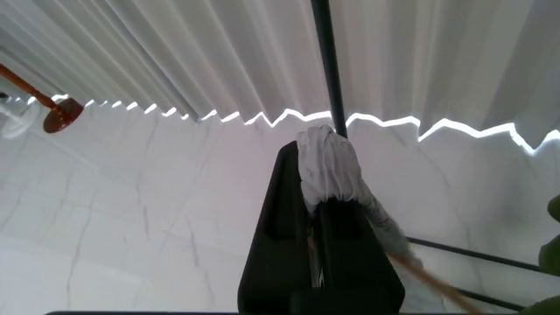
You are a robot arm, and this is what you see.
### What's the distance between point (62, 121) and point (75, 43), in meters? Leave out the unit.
1.04

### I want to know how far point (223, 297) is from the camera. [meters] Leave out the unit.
1.22

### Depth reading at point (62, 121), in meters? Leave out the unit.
2.40

